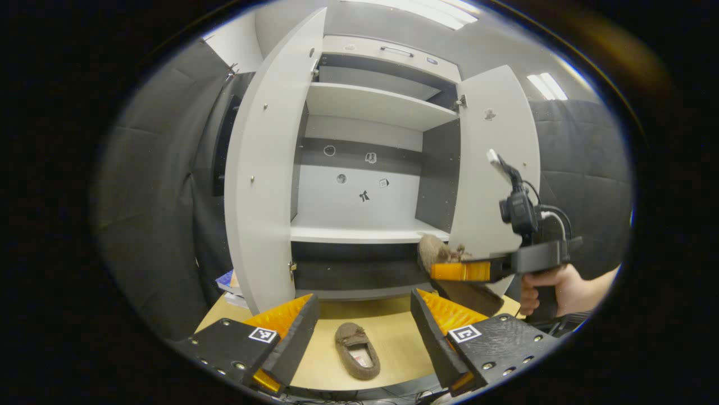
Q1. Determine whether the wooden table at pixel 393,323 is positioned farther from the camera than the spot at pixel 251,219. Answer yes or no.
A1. yes

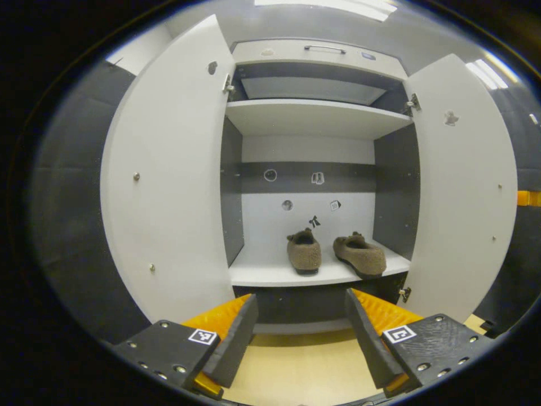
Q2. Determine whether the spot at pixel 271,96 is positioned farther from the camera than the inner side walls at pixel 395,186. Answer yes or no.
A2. yes

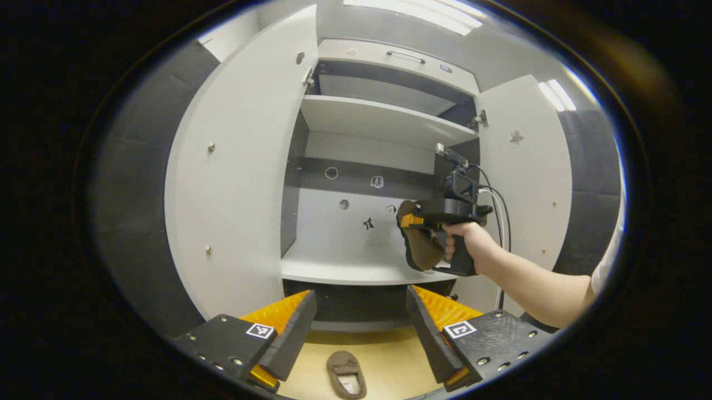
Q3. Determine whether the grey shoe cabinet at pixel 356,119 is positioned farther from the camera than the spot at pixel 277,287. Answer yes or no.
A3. yes

